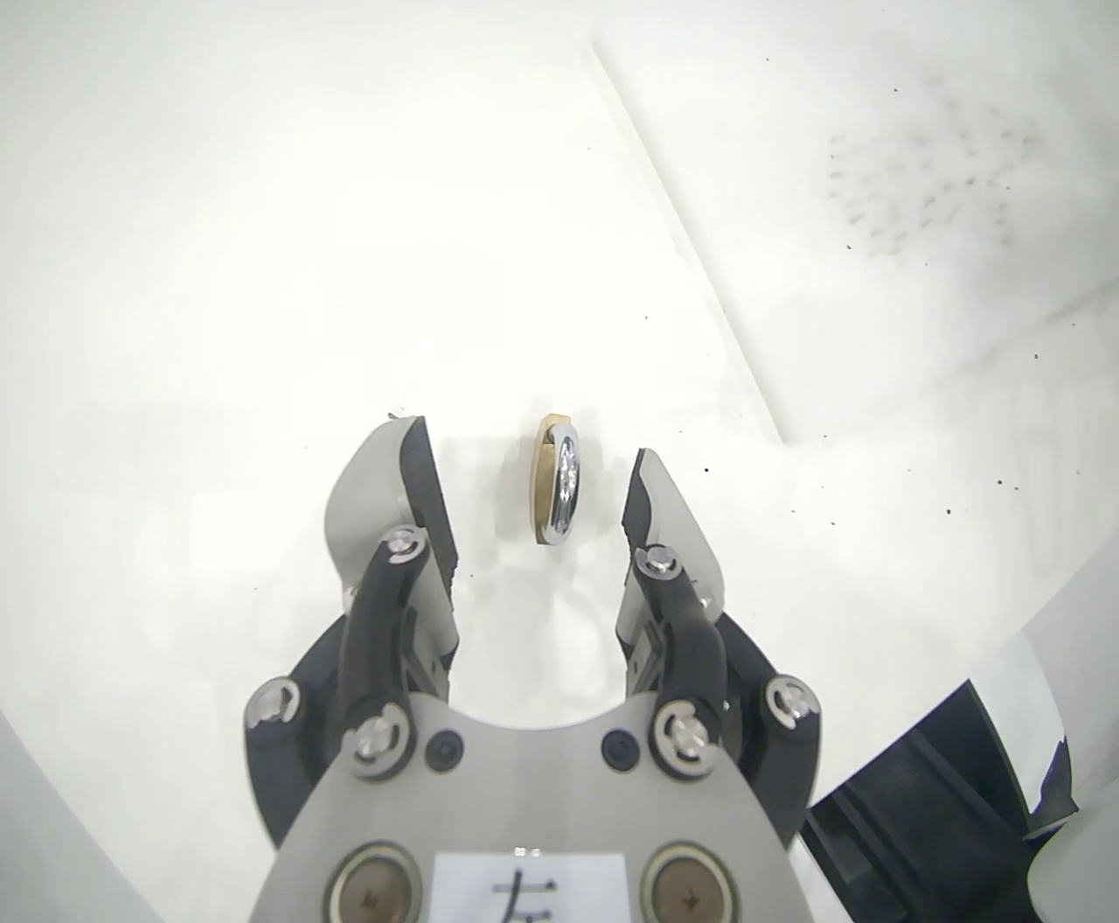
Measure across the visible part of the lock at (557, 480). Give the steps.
Actual size ~ 1.7 cm
Edges: (531, 479), (579, 481)
Apparent size = sqrt((579 - 531)**2 + (481 - 479)**2) = 48 px
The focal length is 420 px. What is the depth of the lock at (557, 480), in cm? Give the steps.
Depth = focal length * actual size / apparent size = 420 * 1.7 / 48 = 14.9 cm
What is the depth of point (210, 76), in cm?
16.3
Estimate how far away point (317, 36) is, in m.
0.165
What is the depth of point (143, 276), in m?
0.163
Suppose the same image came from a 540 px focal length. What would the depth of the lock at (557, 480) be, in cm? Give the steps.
Depth = focal length * actual size / apparent size = 540 * 1.7 / 48 = 19.1 cm
